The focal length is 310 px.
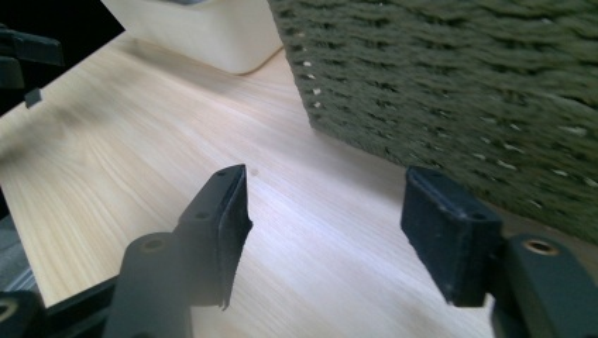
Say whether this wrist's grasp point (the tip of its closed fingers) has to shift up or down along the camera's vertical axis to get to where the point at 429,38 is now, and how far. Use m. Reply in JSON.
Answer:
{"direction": "up", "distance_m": 0.056}

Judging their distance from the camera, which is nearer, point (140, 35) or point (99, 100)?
point (99, 100)

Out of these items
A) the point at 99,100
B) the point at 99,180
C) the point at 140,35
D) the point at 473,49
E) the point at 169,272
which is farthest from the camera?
the point at 140,35

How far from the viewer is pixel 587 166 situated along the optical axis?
10.8 cm

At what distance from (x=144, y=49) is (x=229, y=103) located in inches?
8.47

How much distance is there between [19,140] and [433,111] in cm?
43.8

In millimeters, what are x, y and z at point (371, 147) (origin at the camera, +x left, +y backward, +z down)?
(-45, -187, -13)

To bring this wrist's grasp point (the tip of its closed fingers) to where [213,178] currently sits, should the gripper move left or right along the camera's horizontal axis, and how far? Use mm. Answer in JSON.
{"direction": "left", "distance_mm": 35}

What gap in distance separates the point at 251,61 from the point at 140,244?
0.243 m

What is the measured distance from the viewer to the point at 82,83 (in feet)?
1.299

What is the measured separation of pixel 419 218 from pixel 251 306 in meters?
0.108

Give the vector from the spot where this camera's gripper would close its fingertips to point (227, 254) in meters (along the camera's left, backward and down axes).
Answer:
(0.027, 0.035, 0.013)

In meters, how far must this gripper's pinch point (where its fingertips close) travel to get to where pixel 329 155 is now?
0.093

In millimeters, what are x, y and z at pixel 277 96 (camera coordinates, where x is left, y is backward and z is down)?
(17, -258, -61)

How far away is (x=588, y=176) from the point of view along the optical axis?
11.0 centimetres

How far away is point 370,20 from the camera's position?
124mm

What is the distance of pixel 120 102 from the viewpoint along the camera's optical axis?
0.333 meters

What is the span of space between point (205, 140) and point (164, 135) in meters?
0.048

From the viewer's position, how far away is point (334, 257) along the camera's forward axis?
0.161 metres

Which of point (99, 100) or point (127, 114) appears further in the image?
point (99, 100)

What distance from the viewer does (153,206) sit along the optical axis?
8.78 inches

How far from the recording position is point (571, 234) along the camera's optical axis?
133 mm

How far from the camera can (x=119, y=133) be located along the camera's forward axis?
295 mm

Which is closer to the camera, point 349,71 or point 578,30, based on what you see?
point 578,30

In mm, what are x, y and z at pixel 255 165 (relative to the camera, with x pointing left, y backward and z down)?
(30, -217, -3)

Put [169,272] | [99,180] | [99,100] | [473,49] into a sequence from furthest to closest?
[99,100], [99,180], [473,49], [169,272]

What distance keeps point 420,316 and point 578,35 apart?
115 mm
